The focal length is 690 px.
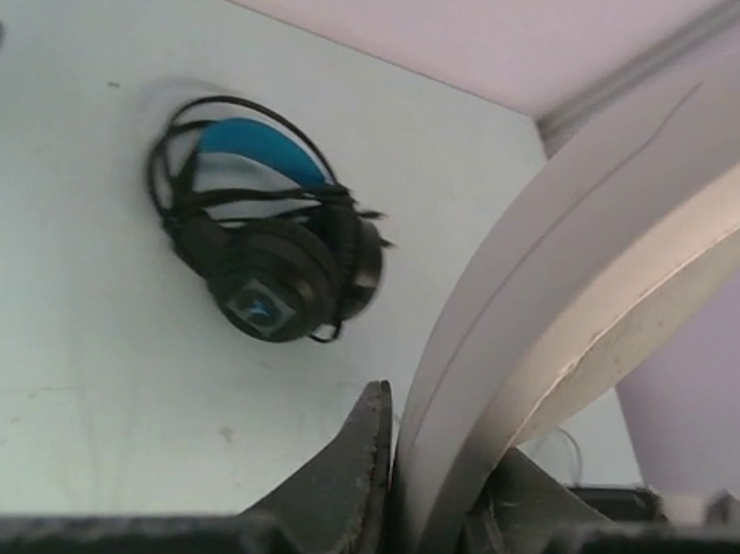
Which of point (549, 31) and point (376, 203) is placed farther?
point (549, 31)

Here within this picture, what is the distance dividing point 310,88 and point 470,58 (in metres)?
0.253

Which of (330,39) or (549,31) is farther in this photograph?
(549,31)

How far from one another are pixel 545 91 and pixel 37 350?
2.576ft

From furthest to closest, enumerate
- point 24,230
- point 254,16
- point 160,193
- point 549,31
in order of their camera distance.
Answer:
1. point 549,31
2. point 254,16
3. point 160,193
4. point 24,230

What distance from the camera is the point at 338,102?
2.532 feet

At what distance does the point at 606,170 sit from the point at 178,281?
51.2cm

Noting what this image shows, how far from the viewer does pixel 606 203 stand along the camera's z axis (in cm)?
7.9

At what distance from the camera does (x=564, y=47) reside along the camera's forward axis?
90.6 cm

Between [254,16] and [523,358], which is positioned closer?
[523,358]

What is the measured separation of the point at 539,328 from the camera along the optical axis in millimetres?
78

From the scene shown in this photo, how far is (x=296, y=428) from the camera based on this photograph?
1.900ft

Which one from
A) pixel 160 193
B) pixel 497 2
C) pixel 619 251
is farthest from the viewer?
pixel 497 2

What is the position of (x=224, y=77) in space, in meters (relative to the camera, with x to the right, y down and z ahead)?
(-0.136, -0.189, 0.678)

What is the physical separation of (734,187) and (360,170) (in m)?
0.694

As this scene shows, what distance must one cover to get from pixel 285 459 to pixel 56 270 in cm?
22.2

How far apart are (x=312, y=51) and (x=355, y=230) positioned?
0.295 metres

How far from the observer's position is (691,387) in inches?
35.16

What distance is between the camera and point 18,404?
1.496 feet

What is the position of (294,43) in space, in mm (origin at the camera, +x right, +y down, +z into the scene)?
(-78, -251, 764)

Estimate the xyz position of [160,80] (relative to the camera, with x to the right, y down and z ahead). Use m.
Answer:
(-0.180, -0.170, 0.626)

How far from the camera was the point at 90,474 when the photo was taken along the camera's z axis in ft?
1.529

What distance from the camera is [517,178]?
965 mm
